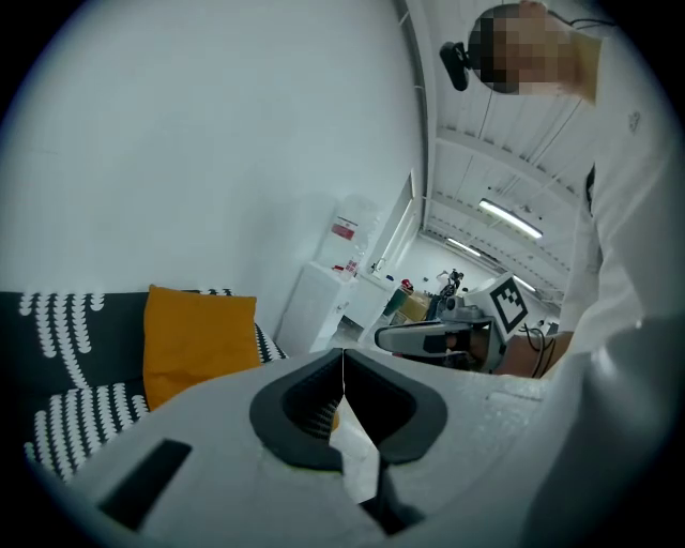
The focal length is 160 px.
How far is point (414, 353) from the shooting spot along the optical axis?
165 mm

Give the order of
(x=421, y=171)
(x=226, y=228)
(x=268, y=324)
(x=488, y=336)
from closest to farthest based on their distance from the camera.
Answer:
(x=488, y=336)
(x=226, y=228)
(x=268, y=324)
(x=421, y=171)

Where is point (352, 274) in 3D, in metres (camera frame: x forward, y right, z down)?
(0.923, 0.056, 0.018)

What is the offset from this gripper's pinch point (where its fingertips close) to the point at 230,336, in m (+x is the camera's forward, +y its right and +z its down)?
(0.331, -0.371, 0.159)

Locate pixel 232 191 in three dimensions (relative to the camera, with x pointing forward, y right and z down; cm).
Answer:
(48.1, -39.6, -29.0)

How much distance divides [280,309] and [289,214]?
2.113ft

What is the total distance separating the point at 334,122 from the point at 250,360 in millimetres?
1116

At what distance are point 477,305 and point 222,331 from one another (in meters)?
0.634

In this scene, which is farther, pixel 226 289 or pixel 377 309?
pixel 377 309

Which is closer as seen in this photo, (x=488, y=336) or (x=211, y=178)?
(x=488, y=336)

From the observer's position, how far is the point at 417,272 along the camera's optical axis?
537.2cm

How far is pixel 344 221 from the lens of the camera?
0.920 m

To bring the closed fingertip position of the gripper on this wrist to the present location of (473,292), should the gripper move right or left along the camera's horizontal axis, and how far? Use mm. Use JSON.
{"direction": "right", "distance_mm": 170}

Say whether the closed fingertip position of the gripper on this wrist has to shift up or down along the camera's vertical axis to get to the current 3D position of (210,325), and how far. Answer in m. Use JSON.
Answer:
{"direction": "down", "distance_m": 0.118}

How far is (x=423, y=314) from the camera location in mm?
3760

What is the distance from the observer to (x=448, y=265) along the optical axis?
5103mm

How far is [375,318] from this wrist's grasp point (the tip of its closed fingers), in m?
1.954

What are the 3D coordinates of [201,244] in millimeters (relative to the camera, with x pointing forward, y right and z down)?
(471, -509, -97)

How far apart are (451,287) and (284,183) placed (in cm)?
452.2

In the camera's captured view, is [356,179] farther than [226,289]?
Yes

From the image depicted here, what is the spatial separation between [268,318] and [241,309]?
0.485 metres

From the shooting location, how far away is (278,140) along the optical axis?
51.3cm

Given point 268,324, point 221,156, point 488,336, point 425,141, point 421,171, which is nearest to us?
point 488,336

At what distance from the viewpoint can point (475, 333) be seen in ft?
0.523

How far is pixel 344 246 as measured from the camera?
0.925m

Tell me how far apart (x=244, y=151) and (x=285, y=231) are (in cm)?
41.7

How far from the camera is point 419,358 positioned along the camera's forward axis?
0.553 feet
